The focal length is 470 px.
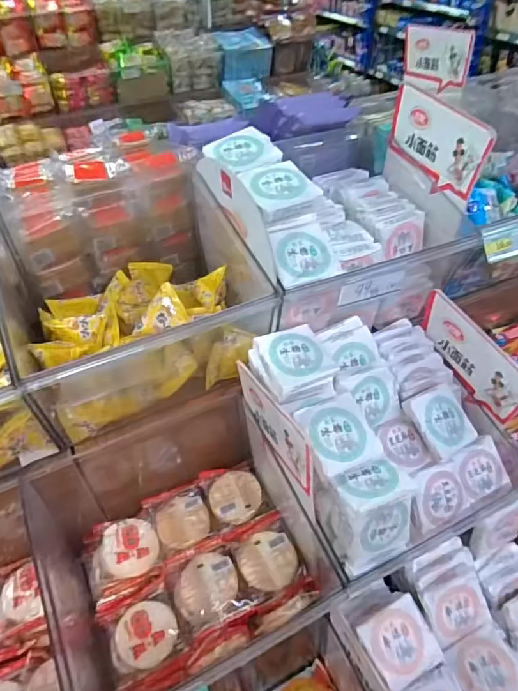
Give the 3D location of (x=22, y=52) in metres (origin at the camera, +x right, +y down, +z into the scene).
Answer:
(-1.096, -1.357, 2.181)

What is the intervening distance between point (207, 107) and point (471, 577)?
2.380 metres

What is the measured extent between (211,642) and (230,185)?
55.9 cm

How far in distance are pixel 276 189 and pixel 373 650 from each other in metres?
0.568

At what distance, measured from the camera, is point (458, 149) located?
2.089ft

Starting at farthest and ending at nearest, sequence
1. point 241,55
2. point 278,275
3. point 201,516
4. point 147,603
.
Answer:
point 241,55 → point 201,516 → point 147,603 → point 278,275

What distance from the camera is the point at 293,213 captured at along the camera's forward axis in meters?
0.575

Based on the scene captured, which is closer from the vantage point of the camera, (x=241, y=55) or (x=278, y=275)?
(x=278, y=275)

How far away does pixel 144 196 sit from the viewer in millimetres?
728

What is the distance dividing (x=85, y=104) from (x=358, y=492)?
2367 mm

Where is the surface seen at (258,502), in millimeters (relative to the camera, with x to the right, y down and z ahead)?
(-1, 234, 699)

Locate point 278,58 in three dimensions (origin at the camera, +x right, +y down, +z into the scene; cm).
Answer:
(10.2, -153.2, 251.3)

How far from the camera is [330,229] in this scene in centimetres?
67.7

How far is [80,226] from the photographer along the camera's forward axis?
701 millimetres

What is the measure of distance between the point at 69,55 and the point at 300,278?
2.380 metres

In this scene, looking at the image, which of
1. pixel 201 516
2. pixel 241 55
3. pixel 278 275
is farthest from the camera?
pixel 241 55

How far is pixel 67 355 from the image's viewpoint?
609 millimetres

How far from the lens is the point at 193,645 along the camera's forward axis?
57.3cm

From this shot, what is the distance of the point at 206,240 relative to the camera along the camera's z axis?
74.4 cm

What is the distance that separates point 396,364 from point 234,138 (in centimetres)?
39.5

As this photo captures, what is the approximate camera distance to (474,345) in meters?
0.650

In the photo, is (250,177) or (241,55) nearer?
(250,177)

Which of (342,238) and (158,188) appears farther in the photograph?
(158,188)
